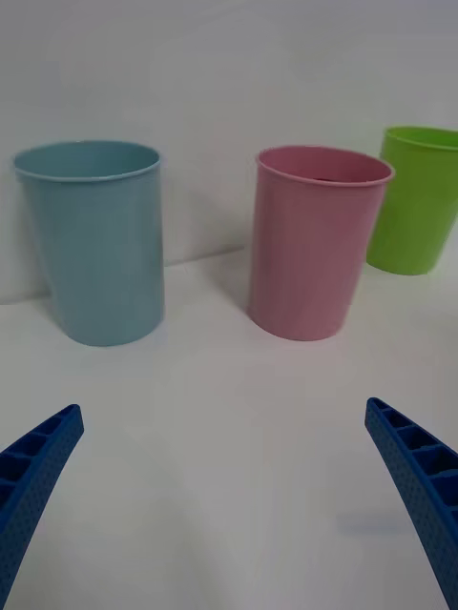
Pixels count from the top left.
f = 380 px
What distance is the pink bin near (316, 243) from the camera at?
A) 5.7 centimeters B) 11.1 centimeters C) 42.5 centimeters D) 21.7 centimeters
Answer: C) 42.5 centimeters
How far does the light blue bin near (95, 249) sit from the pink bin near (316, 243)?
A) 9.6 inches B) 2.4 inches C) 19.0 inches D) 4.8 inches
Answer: A) 9.6 inches
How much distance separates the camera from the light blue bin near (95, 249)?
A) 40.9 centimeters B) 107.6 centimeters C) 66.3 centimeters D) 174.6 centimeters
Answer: A) 40.9 centimeters
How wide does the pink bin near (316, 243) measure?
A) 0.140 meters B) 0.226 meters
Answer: A) 0.140 meters
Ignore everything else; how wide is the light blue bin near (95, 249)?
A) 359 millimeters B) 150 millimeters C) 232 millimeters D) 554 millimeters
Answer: B) 150 millimeters
